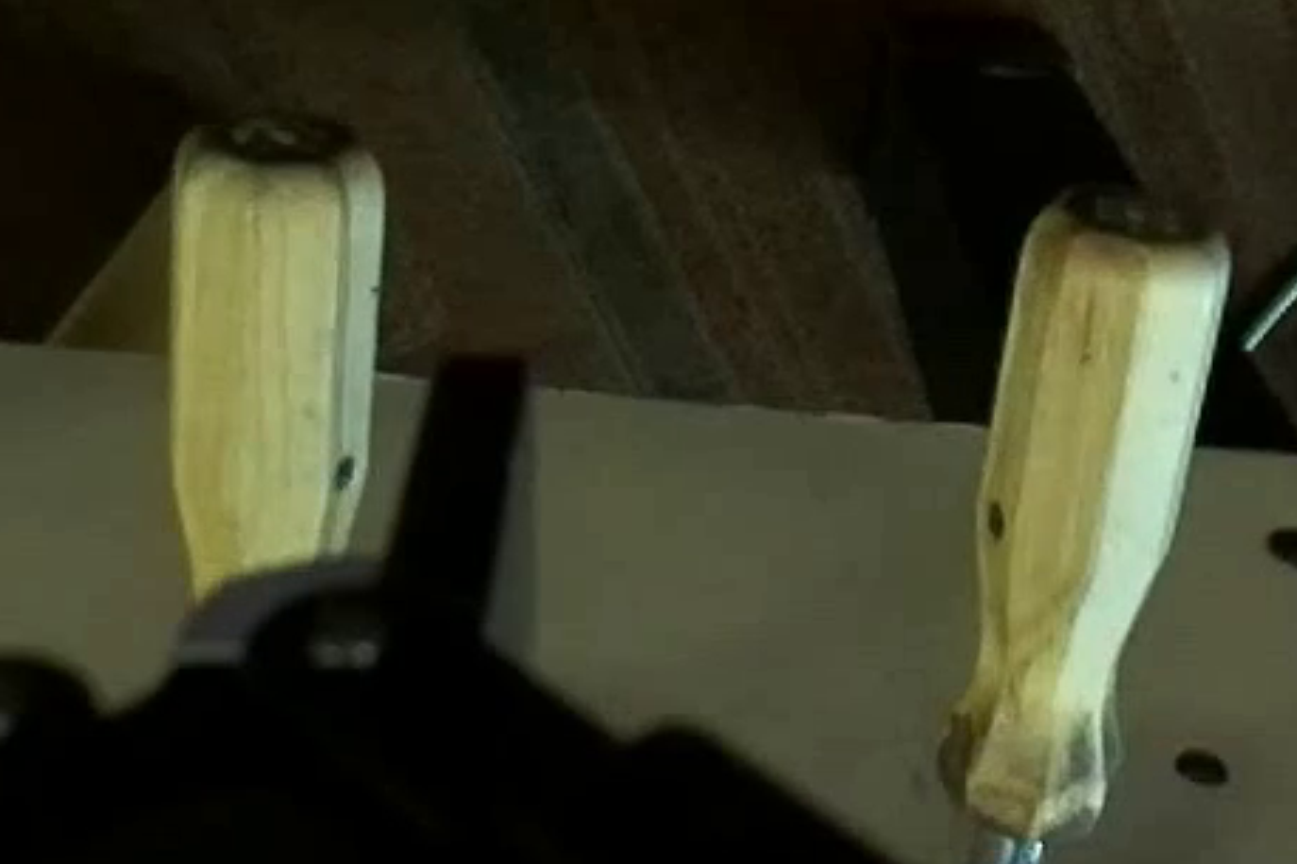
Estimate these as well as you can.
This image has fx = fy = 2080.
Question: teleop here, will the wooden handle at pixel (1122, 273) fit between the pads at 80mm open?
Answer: Yep

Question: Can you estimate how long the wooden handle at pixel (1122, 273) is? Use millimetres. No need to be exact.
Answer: About 125mm

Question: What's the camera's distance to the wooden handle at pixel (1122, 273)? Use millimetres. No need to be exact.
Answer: About 350mm

